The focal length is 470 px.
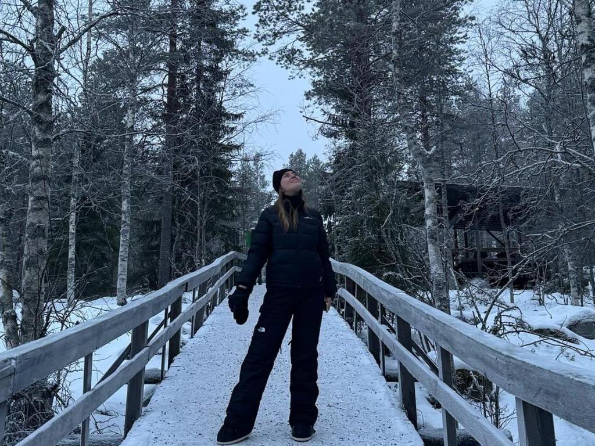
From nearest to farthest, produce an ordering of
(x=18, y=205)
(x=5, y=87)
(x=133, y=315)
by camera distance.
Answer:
1. (x=133, y=315)
2. (x=5, y=87)
3. (x=18, y=205)

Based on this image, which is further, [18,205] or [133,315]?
[18,205]

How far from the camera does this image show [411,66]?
1277cm

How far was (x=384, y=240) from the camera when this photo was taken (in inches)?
384

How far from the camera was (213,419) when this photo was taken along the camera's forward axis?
153 inches

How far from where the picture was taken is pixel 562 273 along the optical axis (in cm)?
1836

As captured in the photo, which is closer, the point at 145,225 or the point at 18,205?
the point at 18,205

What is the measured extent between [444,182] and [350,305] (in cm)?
944

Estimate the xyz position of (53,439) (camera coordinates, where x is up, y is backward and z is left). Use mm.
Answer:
(-1055, -2273, 1187)

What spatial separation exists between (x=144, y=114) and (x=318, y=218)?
1327cm

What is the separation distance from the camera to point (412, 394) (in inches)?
158

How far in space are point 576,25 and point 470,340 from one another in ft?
22.1

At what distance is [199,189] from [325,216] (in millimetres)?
7364

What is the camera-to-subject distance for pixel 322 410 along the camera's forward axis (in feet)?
13.5

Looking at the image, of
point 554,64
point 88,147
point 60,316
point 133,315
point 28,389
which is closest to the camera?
point 133,315

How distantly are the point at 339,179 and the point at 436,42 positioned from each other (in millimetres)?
6325

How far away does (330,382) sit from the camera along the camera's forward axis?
4.86 metres

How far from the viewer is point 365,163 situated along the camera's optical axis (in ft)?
38.6

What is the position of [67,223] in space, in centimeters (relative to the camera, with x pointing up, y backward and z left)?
(-1, -1962, 966)

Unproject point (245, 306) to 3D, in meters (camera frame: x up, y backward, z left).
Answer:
(-0.64, -3.58, 0.40)

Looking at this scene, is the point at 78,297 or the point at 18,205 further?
the point at 18,205

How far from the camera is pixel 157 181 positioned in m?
14.6

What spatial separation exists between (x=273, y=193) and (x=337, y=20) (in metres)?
42.0
